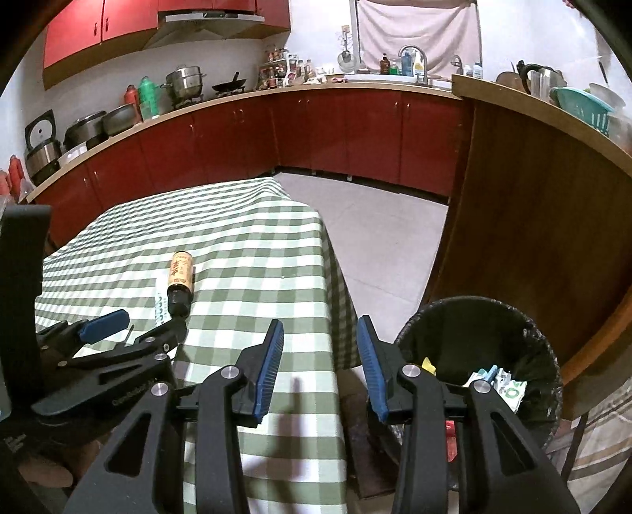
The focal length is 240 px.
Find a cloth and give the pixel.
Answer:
[415, 31]

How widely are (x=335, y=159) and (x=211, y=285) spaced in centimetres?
167.4

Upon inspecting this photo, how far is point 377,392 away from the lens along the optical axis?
0.243 feet

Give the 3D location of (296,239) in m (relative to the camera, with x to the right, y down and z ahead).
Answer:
(-0.023, -0.028, 0.248)

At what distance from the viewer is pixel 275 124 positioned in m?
1.684

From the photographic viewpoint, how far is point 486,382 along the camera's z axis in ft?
0.211

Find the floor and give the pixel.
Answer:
(379, 237)

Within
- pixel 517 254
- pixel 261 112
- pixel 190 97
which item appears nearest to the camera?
pixel 517 254

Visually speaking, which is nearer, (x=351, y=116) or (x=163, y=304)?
(x=163, y=304)

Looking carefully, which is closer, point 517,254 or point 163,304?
point 163,304

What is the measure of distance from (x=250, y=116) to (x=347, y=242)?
1.188m

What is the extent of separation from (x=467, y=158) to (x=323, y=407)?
17.44 inches

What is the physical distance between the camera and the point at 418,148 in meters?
1.289

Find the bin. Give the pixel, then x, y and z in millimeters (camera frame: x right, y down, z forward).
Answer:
(479, 358), at (211, 121, 252)

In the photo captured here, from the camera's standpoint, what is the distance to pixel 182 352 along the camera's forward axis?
150 millimetres

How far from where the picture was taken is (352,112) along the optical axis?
4.416 feet

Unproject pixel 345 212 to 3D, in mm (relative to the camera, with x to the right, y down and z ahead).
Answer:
(159, -320, 1427)

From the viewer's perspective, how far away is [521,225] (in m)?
0.342

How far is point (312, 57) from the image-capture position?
60.66 inches

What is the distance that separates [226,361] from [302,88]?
1.803 meters

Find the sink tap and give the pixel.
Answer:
(425,65)
